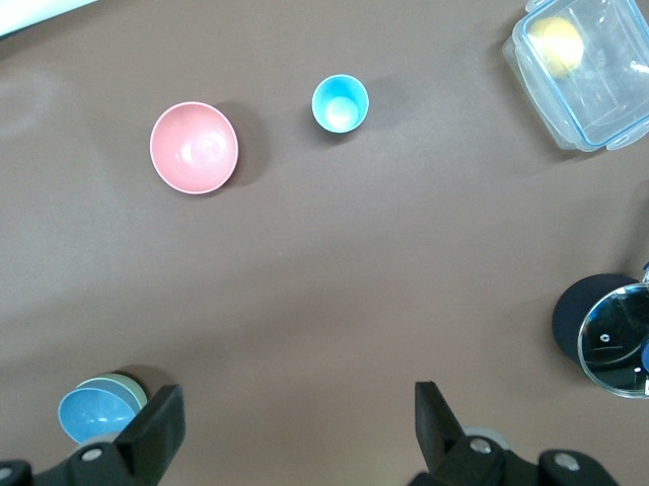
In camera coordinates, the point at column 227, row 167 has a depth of 619 mm.
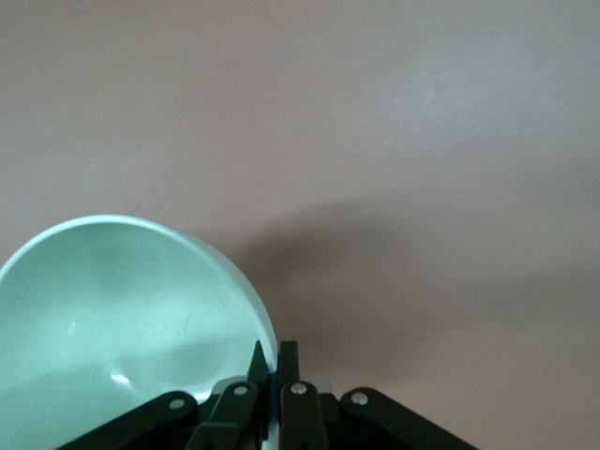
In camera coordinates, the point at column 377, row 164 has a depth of 245 mm.
